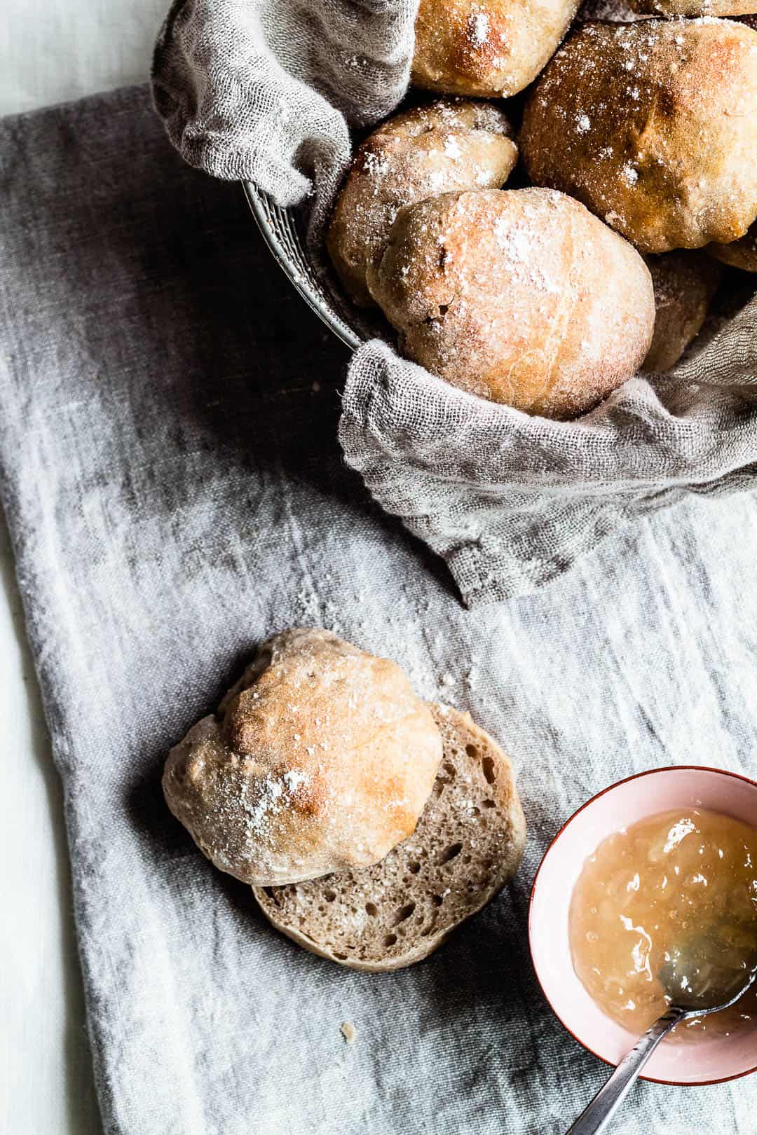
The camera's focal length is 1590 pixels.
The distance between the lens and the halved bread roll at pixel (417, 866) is 55 centimeters.
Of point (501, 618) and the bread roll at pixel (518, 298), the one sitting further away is point (501, 618).
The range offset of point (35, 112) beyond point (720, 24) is 12 centimeters.
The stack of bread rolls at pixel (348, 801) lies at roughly 52 centimeters from the camera.
